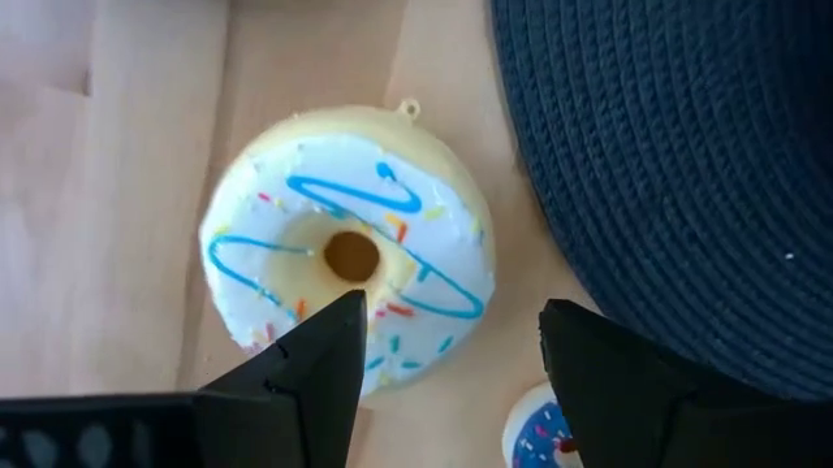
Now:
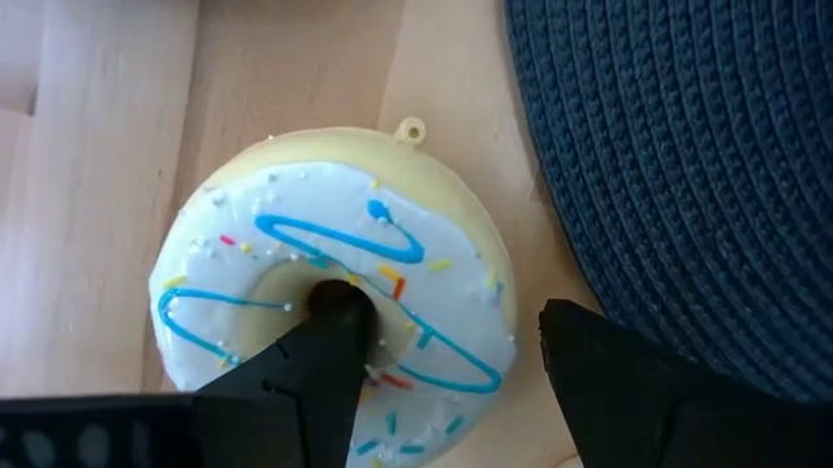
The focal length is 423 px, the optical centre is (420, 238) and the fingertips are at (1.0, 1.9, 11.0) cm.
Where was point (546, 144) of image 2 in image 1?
[523, 124]
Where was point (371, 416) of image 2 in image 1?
[378, 339]
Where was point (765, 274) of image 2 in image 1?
[702, 234]
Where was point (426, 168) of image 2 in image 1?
[422, 138]
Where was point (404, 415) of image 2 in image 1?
[405, 336]
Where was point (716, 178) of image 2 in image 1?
[664, 153]
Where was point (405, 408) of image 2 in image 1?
[406, 331]
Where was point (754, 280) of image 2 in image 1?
[693, 238]
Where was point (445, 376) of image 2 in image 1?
[439, 304]
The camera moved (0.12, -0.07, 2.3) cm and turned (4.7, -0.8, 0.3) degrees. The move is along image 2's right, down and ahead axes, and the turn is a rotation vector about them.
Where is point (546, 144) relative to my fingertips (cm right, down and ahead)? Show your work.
Same point in image 1: (523, 124)
Lens distortion: small
Corrected for the turn = (523, 124) rotated by (-4.7, 0.8, -0.3) degrees = (527, 160)
Shift in x = 527 - 546 = -19 px
Pixels from centre = 527 - 420 = 107 px
Depth = (focal length · move right - pixels from centre · move ahead) / shift = (423 · 0.12 - 107 · 2.3) / (-19) = (50.76 - 246.1) / (-19) = -195.34 / (-19) = 10.3 cm
Right of the camera = (x - centre x) · depth / focal length = (546 - 420) · 10.3 / 423 = 3.1 cm
Down from the camera = (y - centre y) · depth / focal length = (144 - 238) · 10.3 / 423 = -2.3 cm
Offset = (right, down, depth) - fingertips = (3.1, -2.3, 10.3) - (1.0, 1.9, 11.0) = (2.1, -4.2, -0.7) cm
Between the fingers? no
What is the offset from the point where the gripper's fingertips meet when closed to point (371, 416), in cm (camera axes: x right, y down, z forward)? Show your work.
Same point in image 1: (378, 339)
Lens distortion: small
Corrected for the turn = (378, 339) rotated by (-4.7, 0.8, -0.3) degrees = (384, 377)
Shift in y = 377 - 416 = -39 px
Pixels from centre = 377 - 238 = 139 px
Depth = (focal length · move down - pixels from centre · move ahead) / shift = (423 · (-0.07) - 139 · 2.3) / (-39) = (-29.61 - 319.7) / (-39) = -349.31 / (-39) = 9.0 cm
Right of the camera = (x - centre x) · depth / focal length = (371 - 420) · 9.0 / 423 = -1.0 cm
Down from the camera = (y - centre y) · depth / focal length = (416 - 238) · 9.0 / 423 = 3.8 cm
Offset = (right, down, depth) - fingertips = (-1.0, 3.8, 9.0) - (1.0, 1.9, 11.0) = (-2.0, 1.9, -2.0) cm
Between the fingers? maybe
